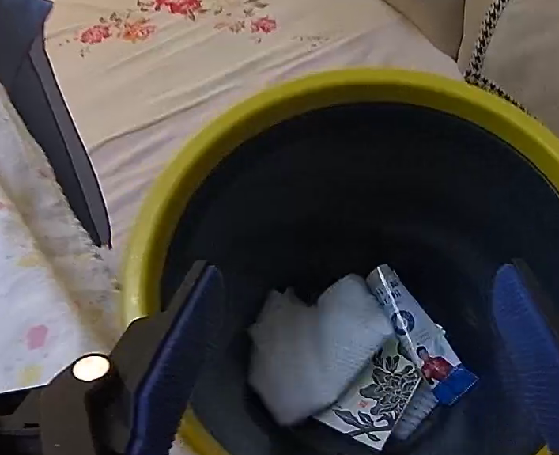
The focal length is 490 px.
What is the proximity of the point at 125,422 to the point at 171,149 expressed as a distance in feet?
2.558

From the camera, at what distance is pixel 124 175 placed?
2.634 ft

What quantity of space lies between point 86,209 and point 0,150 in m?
0.295

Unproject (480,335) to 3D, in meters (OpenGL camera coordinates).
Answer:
(0.145, -0.084, -0.333)

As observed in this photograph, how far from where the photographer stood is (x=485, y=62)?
0.716 metres

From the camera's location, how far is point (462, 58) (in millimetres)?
800

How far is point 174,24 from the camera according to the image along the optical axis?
0.980 m

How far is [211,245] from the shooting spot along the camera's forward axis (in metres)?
0.257

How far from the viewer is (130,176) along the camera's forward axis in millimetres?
800

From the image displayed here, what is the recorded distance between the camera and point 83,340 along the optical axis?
151 mm

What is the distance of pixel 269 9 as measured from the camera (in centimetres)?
97.8

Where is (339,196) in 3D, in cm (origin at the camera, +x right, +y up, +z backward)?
(3.7, 1.9, -30.3)

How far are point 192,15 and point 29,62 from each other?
67.4 centimetres

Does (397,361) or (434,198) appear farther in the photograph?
(397,361)

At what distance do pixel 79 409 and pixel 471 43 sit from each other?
0.833 meters

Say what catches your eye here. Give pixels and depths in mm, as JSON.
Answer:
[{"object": "low floral mattress", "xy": [200, 2], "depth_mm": 1010}, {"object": "white crumpled tissue", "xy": [319, 346], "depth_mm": 361}]

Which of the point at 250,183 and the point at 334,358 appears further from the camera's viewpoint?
the point at 334,358

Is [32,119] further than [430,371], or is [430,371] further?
[32,119]
